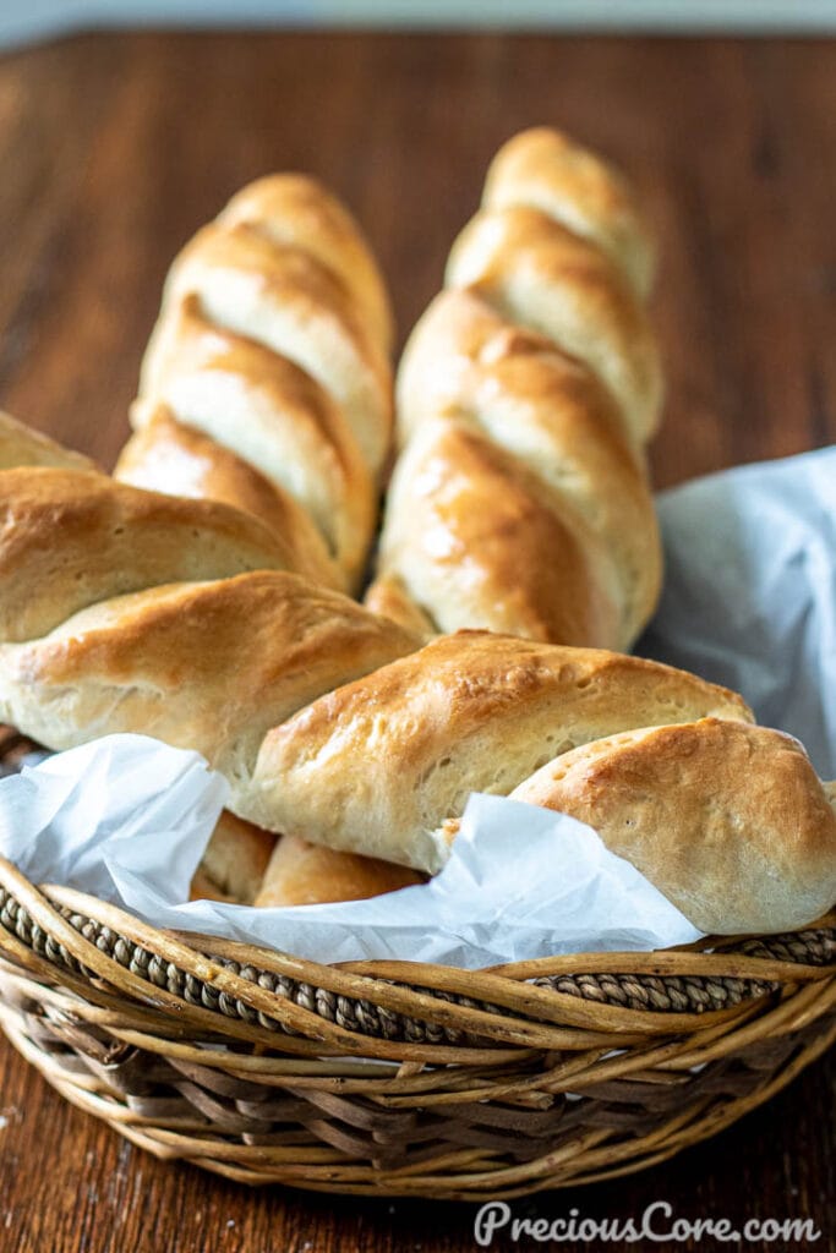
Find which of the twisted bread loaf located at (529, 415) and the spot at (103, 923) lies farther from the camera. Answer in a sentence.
The twisted bread loaf located at (529, 415) is deeper.

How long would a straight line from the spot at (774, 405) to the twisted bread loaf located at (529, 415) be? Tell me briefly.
Roughly 17.8cm in a straight line.

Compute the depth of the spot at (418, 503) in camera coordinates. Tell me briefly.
About 64.0cm from the camera.

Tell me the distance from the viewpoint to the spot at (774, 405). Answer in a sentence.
That's 80.7cm.

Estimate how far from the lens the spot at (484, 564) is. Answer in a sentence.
Its depth is about 61.1cm.

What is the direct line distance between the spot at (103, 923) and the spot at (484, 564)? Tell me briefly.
Roughly 15.4cm.

